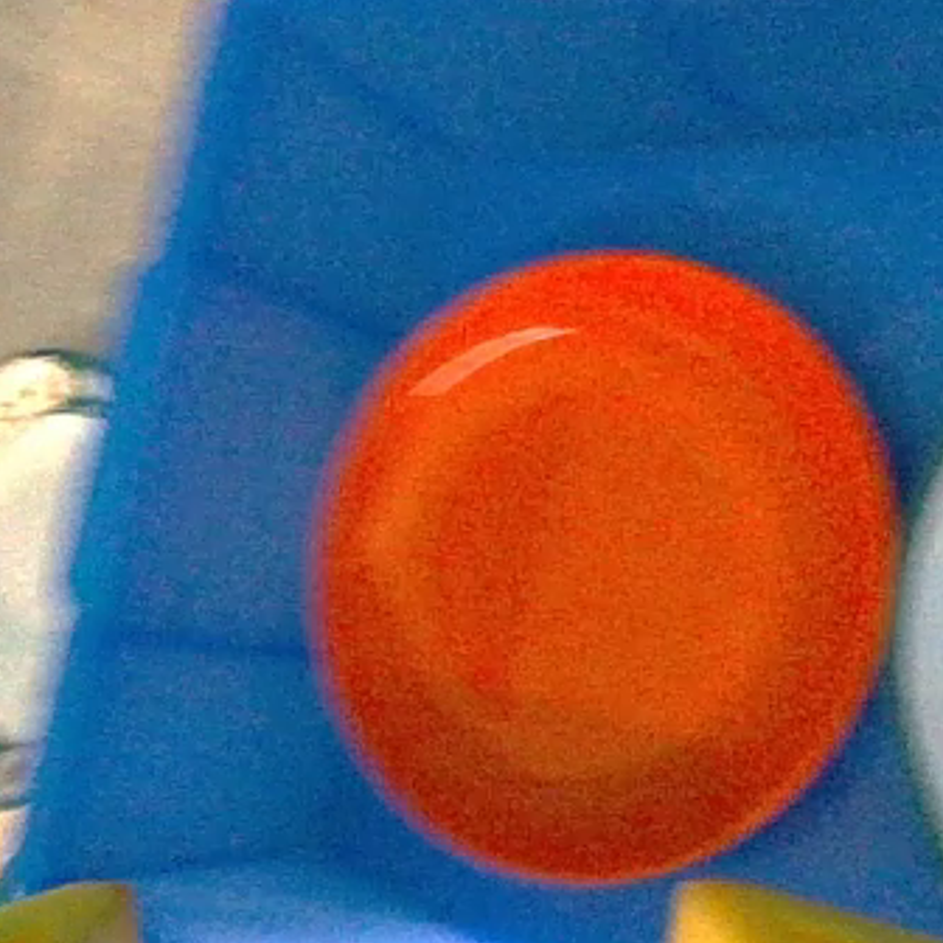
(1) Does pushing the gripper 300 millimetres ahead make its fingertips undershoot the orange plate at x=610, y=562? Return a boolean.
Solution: false
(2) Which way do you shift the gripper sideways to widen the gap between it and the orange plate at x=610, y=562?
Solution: left
